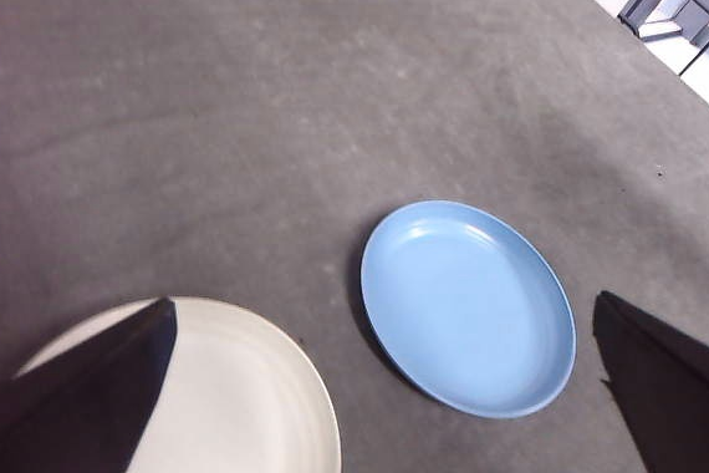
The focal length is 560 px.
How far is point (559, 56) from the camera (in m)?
0.878
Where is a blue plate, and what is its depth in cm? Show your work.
Pixel: (470, 314)
Opposite edges: (380, 222), (555, 396)
Span in the image = √((555 - 380)² + (396 - 222)²) = 247 px
Real span ≈ 19.8 cm
Distance from the camera = focal length × real span / span in the image = 560 × 19.8 / 247 = 44.9 cm
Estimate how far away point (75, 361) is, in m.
0.093
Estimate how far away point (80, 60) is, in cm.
52.6
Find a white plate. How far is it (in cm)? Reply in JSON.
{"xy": [244, 403], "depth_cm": 38.1}
